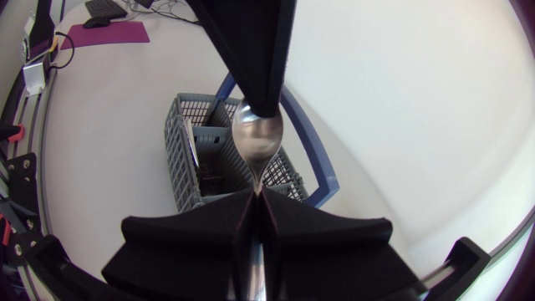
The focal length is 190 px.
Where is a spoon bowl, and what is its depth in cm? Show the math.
Location: (257, 138)
Endpoints: (233, 139), (276, 152)
Apparent size = √((276 − 233)² + (152 − 139)²) = 45 px
Physical size ≈ 2.5 cm
Depth = focal length × physical size ÷ apparent size = 190 × 2.5 ÷ 45 = 10.6 cm
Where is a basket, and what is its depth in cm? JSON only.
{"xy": [188, 142], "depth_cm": 22.6}
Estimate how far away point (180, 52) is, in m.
0.58
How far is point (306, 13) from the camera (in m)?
0.71
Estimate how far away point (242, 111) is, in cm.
10.3
